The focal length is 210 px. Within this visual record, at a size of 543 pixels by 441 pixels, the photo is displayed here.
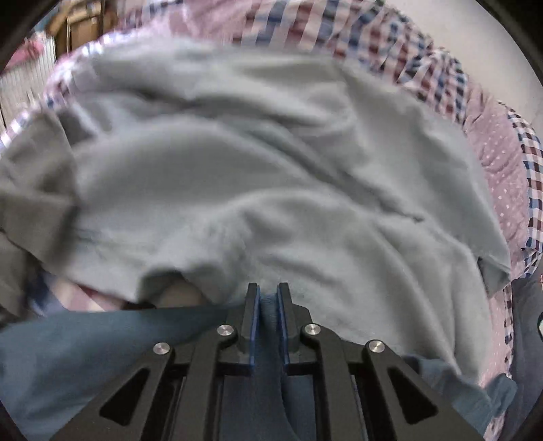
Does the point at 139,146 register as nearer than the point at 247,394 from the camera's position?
No

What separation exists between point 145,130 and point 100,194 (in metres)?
0.06

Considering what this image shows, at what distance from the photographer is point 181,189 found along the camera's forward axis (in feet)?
0.47

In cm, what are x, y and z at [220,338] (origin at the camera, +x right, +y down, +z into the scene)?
(-1.8, 3.9, 7.2)

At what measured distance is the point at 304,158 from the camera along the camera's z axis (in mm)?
181

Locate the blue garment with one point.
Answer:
(101, 345)

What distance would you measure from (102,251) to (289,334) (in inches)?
5.41

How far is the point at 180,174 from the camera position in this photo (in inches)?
5.55

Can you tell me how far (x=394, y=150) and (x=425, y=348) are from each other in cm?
24.4

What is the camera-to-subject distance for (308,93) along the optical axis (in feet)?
0.69

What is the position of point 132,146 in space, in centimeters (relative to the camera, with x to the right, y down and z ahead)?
(-10.8, -7.1, 13.0)

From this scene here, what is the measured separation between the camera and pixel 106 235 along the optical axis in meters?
0.12

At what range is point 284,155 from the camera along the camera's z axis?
17.4 centimetres

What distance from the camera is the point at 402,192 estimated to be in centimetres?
20.4

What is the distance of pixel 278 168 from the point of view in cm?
16.3

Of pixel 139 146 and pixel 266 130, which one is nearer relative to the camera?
pixel 139 146

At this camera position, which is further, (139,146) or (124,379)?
(139,146)

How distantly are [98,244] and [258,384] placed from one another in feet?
0.48
